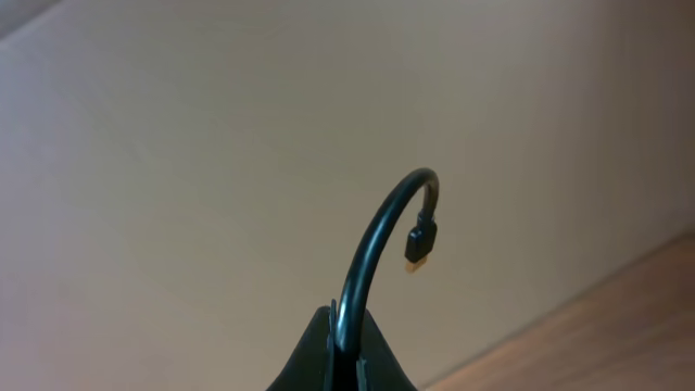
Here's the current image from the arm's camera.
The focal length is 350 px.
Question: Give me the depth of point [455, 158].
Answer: 19.6 inches

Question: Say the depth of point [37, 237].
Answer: 17.9 inches

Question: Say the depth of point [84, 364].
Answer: 20.3 inches

